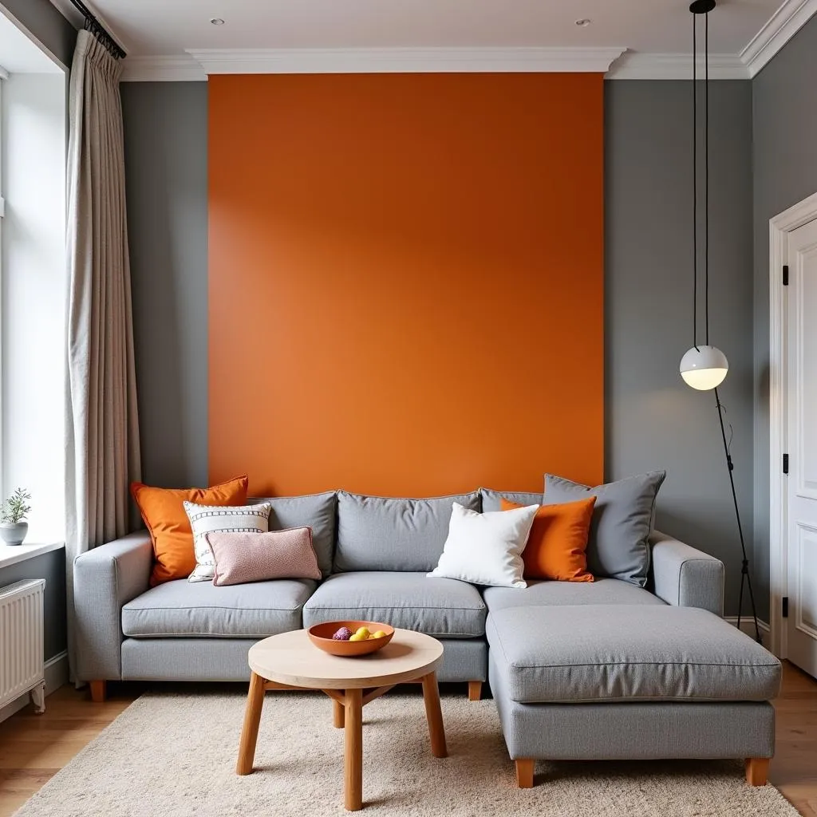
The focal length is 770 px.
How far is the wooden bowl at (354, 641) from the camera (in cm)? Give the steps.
Edges: (307, 634), (394, 634)
True size ≈ 28.4 cm
Apparent size = 394 − 307 = 87 px
Depth = focal length × true size / apparent size = 770 × 28.4 / 87 = 251.4 cm
